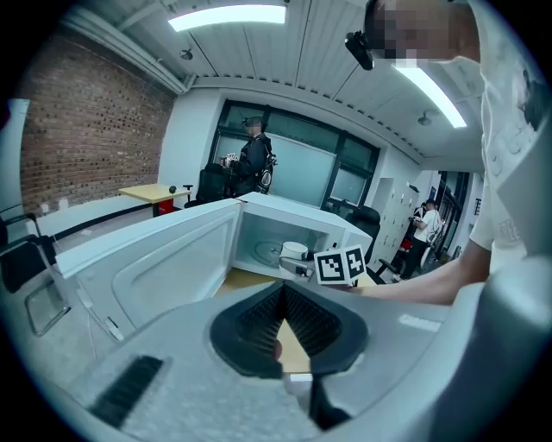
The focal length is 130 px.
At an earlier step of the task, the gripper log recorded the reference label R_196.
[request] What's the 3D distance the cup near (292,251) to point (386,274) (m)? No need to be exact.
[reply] 3.2
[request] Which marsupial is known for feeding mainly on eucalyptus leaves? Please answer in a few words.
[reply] The koala
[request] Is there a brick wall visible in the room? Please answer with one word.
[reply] Yes
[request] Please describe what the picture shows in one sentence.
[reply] A fisheye view from a gripper shows an open white microwave with a white object inside, a person's arm close by on the right, and other people in a room with a brick wall.
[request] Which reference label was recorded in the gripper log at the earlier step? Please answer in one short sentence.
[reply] The recorded reference label was R_196.
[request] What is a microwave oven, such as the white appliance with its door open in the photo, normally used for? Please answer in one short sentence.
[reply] It is normally used for heating or cooking food.
